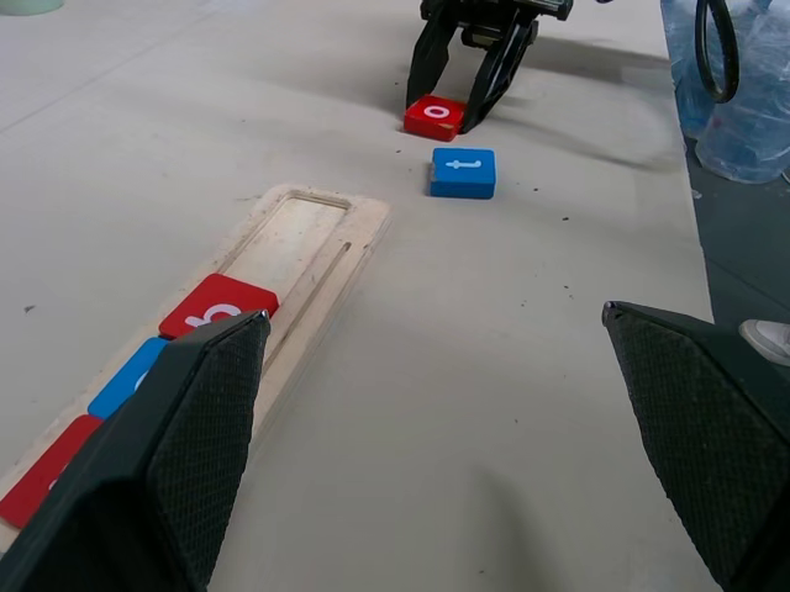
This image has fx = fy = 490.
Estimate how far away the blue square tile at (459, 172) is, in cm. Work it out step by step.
True size ≈ 3.1 cm
Endpoints: (432, 171), (495, 174)
Apparent size = √((495 - 432)² + (174 - 171)²) = 63 px
Distance from the camera = focal length × true size / apparent size = 490 × 3.1 / 63 = 24.1 cm
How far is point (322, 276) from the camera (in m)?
0.20
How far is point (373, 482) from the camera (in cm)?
13.7
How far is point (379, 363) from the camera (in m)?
0.17
